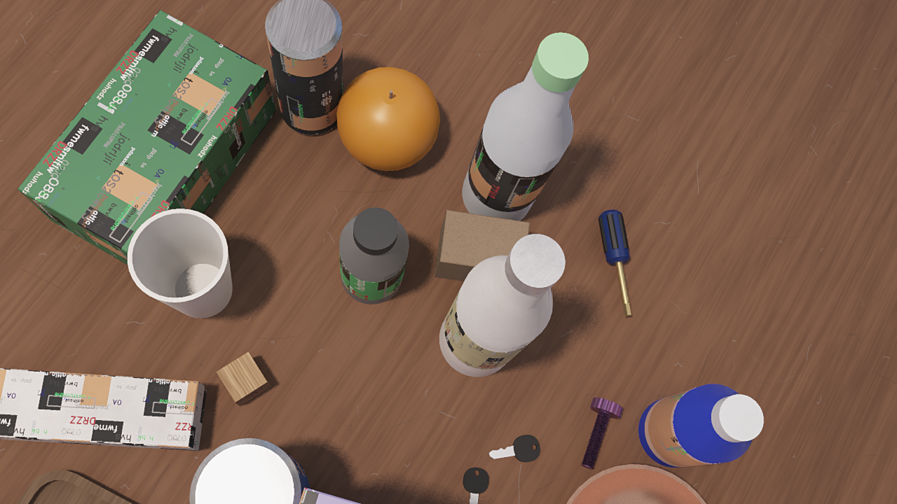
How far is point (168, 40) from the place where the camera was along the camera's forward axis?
63.7 centimetres

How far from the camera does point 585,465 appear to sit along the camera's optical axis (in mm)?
637

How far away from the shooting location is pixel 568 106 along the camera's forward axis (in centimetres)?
54.9

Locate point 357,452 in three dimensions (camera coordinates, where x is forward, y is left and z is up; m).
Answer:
(0.637, 0.069, -0.152)

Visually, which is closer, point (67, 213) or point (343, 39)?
point (67, 213)

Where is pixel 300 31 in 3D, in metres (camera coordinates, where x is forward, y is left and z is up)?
(0.583, 0.102, 0.153)

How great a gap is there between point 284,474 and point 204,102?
284mm

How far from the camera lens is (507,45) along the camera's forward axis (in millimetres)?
751

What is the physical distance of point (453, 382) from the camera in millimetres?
660

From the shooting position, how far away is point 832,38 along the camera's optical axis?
791 millimetres

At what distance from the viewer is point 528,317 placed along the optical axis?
1.664ft

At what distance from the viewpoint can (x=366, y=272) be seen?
588 millimetres

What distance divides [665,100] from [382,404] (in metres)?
0.367

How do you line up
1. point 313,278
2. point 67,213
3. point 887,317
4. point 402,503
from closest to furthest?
1. point 67,213
2. point 402,503
3. point 313,278
4. point 887,317

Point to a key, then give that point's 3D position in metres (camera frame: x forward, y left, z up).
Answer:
[519,449], at (0.648, -0.055, -0.152)

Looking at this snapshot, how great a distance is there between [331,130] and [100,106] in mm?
182

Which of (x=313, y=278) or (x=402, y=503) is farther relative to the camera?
(x=313, y=278)

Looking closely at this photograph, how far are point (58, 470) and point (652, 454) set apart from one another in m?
0.439
